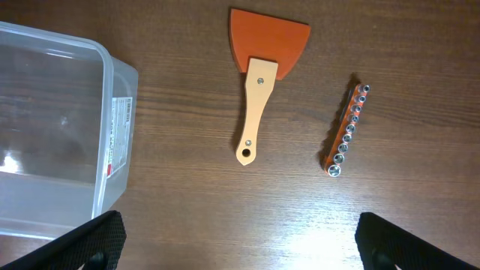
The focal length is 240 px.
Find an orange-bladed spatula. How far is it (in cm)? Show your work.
Position in the image: (268, 38)
Opposite edges: (239, 161), (271, 17)
Span in pixels = sqrt((271 - 239)^2 + (161 - 17)^2) = 148 px
Real span: about 17.8 cm
Distance = focal length * real span / span in pixels = 240 * 17.8 / 148 = 28.9 cm
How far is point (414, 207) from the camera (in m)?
0.34
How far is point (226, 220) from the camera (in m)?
0.33
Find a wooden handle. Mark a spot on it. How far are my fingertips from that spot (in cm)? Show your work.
Where the fingertips would meet: at (237, 223), depth: about 9.5 cm
Wooden handle: at (262, 68), depth: about 28.9 cm
Forward = object depth - fingertip depth = 28.9 - 9.5 = 19.4 cm
Right of the fingertips: about 3.0 cm
Down from the fingertips: about -11.3 cm
Distance = sqrt(forward^2 + right^2 + down^2) = sqrt(19.4^2 + 3.0^2 + (-11.3)^2) = 22.7 cm
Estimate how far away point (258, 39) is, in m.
0.29
